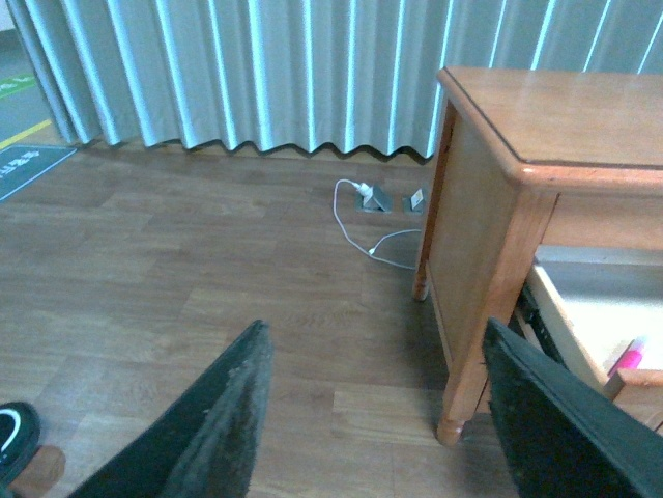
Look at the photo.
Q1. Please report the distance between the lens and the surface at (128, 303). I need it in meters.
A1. 0.99

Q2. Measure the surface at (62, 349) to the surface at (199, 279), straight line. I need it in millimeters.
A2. 333

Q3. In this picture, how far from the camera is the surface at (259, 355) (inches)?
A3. 4

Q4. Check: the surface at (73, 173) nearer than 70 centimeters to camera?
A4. Nope

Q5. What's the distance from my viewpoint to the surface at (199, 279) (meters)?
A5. 1.07

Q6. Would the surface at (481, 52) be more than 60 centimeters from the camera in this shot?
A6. Yep

